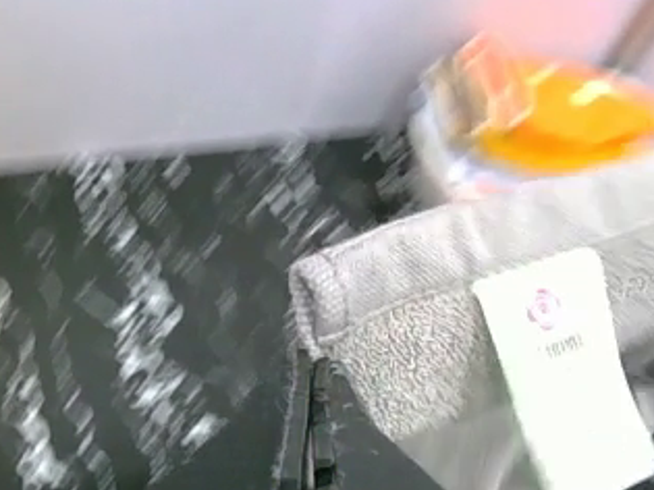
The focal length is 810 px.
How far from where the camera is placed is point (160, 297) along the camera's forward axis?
74.7cm

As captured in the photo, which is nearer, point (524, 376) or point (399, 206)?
point (524, 376)

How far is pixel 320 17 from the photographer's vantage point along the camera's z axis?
2.630ft

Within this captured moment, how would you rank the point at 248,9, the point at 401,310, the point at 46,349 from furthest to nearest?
the point at 248,9, the point at 46,349, the point at 401,310

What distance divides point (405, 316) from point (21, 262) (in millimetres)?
643

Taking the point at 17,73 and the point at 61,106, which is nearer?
the point at 17,73

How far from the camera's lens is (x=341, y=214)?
87.5 cm

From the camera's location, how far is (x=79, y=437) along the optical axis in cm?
64.3

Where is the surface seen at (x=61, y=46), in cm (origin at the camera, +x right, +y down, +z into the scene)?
(-23.1, -17.2, 70.8)

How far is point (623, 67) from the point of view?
3.385 ft

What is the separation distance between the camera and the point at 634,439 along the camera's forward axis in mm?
175

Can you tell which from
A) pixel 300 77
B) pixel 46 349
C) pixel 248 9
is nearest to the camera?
pixel 46 349

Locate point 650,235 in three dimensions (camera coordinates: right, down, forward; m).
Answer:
(0.067, -0.002, 0.168)

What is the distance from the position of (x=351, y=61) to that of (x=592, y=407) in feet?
2.410

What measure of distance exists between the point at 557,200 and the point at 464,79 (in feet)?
2.331

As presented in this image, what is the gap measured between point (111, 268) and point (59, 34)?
0.697 feet

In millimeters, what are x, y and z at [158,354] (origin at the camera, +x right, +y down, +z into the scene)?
(-148, 96, 710)

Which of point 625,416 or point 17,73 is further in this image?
point 17,73

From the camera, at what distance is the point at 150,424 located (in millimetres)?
665

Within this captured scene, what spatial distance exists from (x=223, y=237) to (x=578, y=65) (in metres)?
0.530

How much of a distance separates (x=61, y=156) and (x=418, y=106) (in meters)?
0.375

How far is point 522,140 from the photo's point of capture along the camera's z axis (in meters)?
0.843

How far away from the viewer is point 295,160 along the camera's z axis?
0.910 metres
